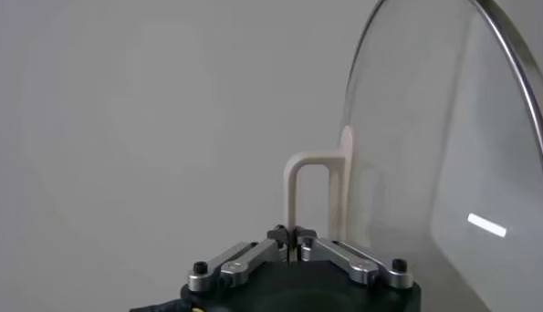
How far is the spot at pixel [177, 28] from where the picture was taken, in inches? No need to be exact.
22 inches
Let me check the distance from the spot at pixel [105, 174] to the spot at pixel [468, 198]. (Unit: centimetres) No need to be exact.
70 centimetres
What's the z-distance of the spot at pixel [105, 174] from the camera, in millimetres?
644 millimetres
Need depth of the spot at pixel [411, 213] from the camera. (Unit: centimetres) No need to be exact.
61 centimetres
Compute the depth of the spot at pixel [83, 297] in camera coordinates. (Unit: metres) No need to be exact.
0.74 metres
